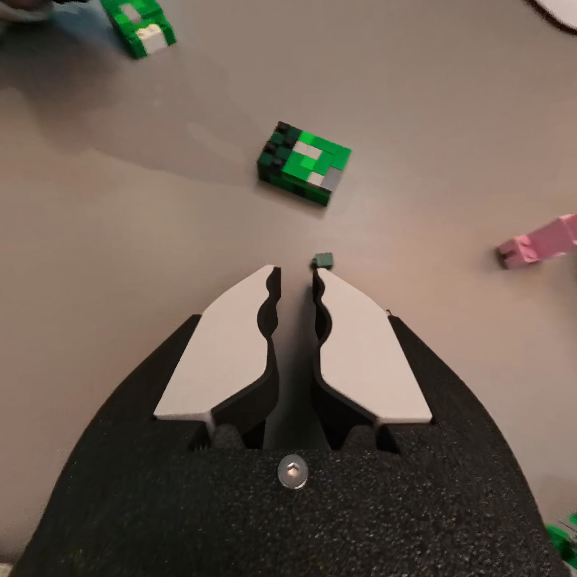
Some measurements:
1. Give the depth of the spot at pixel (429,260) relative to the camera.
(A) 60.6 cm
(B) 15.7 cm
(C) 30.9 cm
B
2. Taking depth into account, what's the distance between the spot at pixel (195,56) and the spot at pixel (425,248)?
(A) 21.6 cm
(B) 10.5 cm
A
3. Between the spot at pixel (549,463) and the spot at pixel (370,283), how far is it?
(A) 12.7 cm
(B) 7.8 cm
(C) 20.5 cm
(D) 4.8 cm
A
